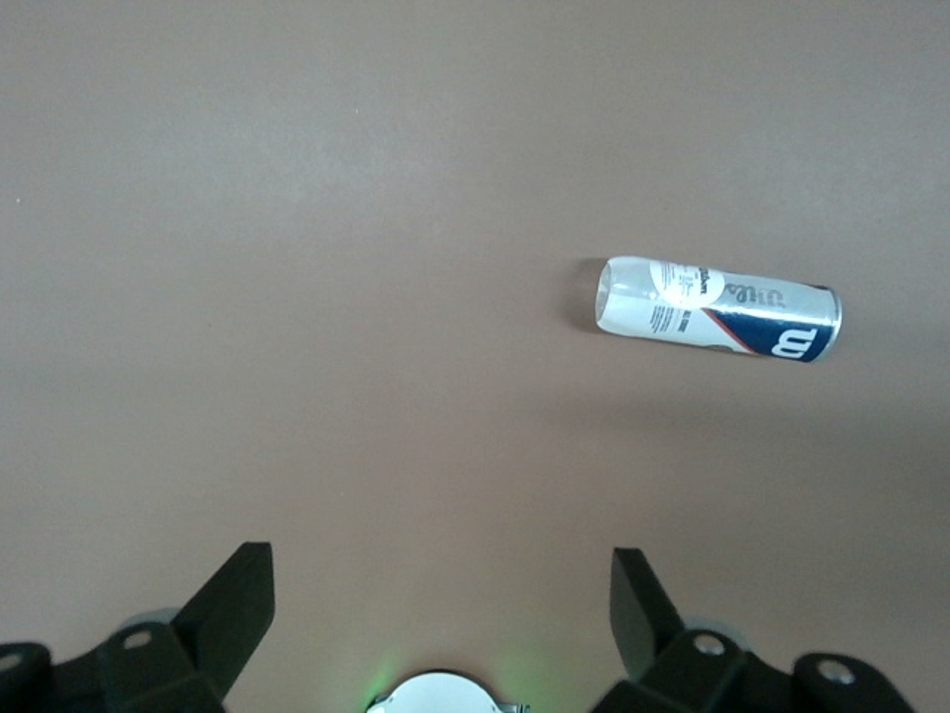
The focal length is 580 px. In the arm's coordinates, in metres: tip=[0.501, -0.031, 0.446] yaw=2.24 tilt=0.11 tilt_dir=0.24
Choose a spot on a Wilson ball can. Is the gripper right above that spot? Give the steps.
Wilson ball can: at (661, 300)
Where the gripper would land: (489, 342)
Error right in the image ≈ 0.159 m
Error up in the image ≈ 0.048 m
Image right, in the arm's axes = (cos(yaw), sin(yaw)) = (cos(2.24), sin(2.24)) = (-0.620, 0.784)
Image up, in the arm's axes = (-sin(yaw), cos(yaw)) = (-0.784, -0.620)
Move = error right * image right + error up * image up = 0.159 * (-0.620, 0.784) + 0.048 * (-0.784, -0.620) = (-0.136, 0.095) m
Goal = tip + move = (0.501, -0.031) + (-0.136, 0.095) = (0.365, 0.064) m
Distance to move = sqrt((-0.136)^2 + 0.095^2) = 0.166 m
Lined up (within 0.02 m)? 0.166 >= 0.02, so no
